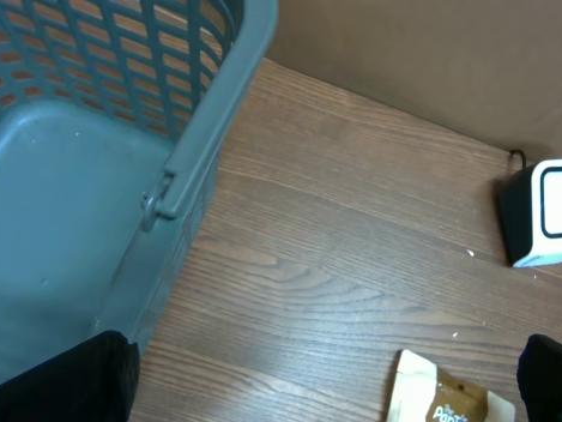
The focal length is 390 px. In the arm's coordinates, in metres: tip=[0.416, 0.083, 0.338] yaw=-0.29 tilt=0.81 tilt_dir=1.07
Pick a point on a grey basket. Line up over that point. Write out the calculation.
Grey basket: at (90, 89)
Going straight down, the gripper lands at: (248, 350)
Error right in the picture ≈ -0.185 m
Error up in the picture ≈ 0.257 m
Picture right, in the arm's axes = (cos(yaw), sin(yaw)) = (cos(-0.29), sin(-0.29)) = (0.958, -0.286)
Picture up, in the arm's axes = (-sin(yaw), cos(yaw)) = (0.286, 0.958)
Move = error right · picture right + error up · picture up = -0.185 · (0.958, -0.286) + 0.257 · (0.286, 0.958) = (-0.104, 0.299) m
Target = tip + move = (0.416, 0.083) + (-0.104, 0.299) = (0.312, 0.382) m
Distance to move = √((-0.104)² + 0.299²) = 0.317 m
Already lined up (within 0.02 m)? 0.317 ≥ 0.02, so no
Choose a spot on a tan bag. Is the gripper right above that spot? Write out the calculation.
Tan bag: at (439, 402)
Going straight down, the gripper lands at: (248, 350)
Error right in the picture ≈ 0.216 m
Error up in the picture ≈ -0.053 m
Picture right, in the arm's axes = (cos(yaw), sin(yaw)) = (cos(-0.29), sin(-0.29)) = (0.958, -0.286)
Picture up, in the arm's axes = (-sin(yaw), cos(yaw)) = (0.286, 0.958)
Move = error right · picture right + error up · picture up = 0.216 · (0.958, -0.286) + (-0.053) · (0.286, 0.958) = (0.192, -0.113) m
Target = tip + move = (0.416, 0.083) + (0.192, -0.113) = (0.608, -0.030) m
Distance to move = √(0.192² + (-0.113)²) = 0.223 m
Lined up (within 0.02 m)? 0.223 ≥ 0.02, so no
